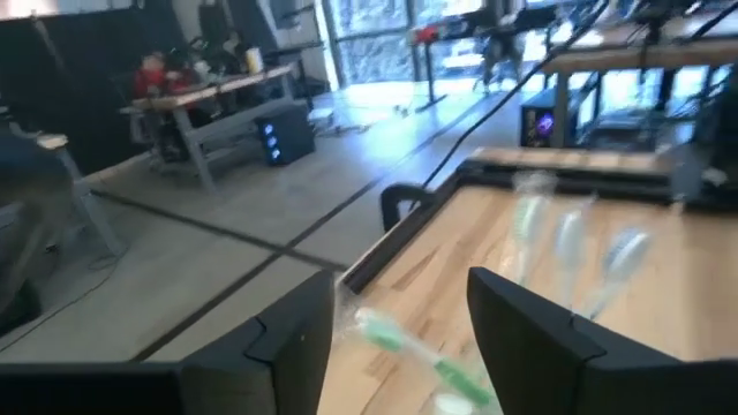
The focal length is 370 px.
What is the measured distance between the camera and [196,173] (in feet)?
11.40

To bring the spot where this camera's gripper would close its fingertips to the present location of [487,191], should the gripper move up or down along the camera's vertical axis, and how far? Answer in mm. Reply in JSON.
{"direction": "up", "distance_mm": 52}

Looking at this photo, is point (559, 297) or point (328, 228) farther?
point (328, 228)

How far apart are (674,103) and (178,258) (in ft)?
11.38

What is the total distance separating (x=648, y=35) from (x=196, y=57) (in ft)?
11.09

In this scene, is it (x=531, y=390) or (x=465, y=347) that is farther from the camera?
(x=465, y=347)

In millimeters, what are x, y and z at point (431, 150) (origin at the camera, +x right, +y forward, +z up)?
(531, 3285, 533)

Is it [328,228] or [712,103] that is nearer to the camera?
[712,103]

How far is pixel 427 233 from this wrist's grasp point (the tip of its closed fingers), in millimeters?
454

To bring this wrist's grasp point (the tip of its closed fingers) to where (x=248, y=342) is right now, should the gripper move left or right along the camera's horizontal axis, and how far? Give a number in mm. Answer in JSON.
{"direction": "left", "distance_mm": 31}

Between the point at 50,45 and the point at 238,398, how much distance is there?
491.3cm

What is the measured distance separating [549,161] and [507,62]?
377.1 centimetres

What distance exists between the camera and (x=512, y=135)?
3.00m

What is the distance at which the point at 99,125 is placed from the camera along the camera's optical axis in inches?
153.51

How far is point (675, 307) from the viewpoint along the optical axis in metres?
0.36

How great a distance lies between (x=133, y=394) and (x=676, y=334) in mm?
429

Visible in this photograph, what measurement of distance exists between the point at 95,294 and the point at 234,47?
2.40 meters

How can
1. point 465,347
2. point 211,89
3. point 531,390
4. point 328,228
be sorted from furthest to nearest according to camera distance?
point 211,89 → point 328,228 → point 465,347 → point 531,390

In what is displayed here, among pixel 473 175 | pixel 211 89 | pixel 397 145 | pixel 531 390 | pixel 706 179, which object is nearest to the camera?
pixel 531 390

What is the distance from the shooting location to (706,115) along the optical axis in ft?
1.50

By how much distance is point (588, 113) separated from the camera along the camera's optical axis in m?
2.42

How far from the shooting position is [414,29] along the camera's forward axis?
13.174 ft

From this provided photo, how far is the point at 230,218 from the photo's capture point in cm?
283.2

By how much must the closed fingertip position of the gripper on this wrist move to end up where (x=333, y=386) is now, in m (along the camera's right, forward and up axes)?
(-0.045, 0.240, -0.146)

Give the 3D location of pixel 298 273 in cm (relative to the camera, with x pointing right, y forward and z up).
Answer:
(-39.9, 203.9, -34.2)

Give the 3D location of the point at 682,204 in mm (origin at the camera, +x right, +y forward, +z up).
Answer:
(412, 489, 9)

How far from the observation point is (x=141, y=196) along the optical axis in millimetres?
3634
